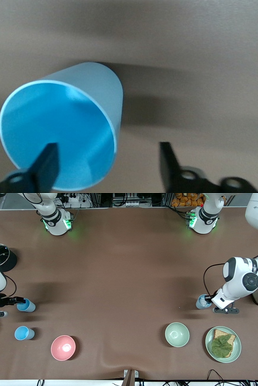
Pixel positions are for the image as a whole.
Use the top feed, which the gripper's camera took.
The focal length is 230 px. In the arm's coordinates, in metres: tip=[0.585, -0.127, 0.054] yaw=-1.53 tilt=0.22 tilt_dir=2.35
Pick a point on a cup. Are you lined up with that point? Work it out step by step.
Cup: at (61, 124)
Spot straight below the gripper: (109, 149)
Offset right in the image ≈ -0.049 m
Offset up in the image ≈ -0.001 m
Image right, in the arm's axes = (cos(yaw), sin(yaw)) = (cos(-1.53), sin(-1.53)) = (0.041, -0.999)
Image up, in the arm's axes = (-sin(yaw), cos(yaw)) = (0.999, 0.041)
Move = offset right × image right + offset up × image up = -0.049 × (0.041, -0.999) + (-0.001) × (0.999, 0.041) = (-0.003, 0.049) m
Goal = tip + move = (0.585, -0.127) + (-0.003, 0.049) = (0.582, -0.078) m
Length of the move = √((-0.003)² + 0.049²) = 0.049 m
Lined up (within 0.02 m)? 0.049 ≥ 0.02, so no
